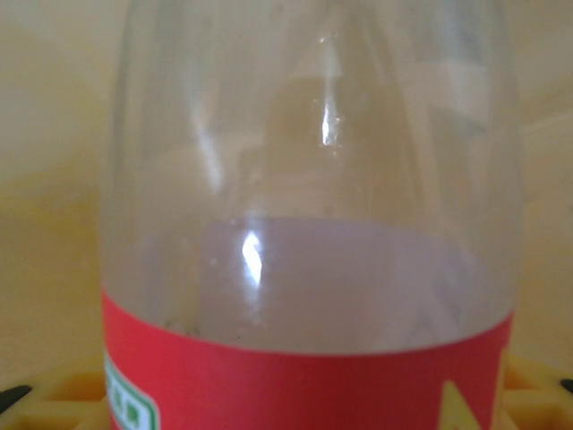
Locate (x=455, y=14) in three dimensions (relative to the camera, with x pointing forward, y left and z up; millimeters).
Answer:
(351, -170, 201)

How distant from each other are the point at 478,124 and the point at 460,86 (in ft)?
0.137

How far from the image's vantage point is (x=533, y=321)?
0.310 metres

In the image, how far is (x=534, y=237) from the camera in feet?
1.067

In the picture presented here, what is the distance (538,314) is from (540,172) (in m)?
0.134

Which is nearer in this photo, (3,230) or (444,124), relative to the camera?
(3,230)

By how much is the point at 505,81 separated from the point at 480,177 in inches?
4.25

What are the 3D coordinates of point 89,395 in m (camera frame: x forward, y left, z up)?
(0.060, 0.034, -0.031)

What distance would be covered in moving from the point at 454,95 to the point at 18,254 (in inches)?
15.26

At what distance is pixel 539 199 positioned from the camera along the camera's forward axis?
332 millimetres

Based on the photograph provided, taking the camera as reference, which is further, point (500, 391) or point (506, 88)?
point (506, 88)

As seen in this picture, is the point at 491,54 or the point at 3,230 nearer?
the point at 3,230

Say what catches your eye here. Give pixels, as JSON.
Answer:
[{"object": "red-label bottle", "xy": [309, 224]}]

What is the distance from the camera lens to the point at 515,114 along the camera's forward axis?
0.347 meters

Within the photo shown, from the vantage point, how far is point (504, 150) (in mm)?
341

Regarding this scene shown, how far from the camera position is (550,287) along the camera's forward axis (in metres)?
0.317

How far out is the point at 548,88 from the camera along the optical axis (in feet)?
1.160

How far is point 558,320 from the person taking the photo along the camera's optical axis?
311 millimetres
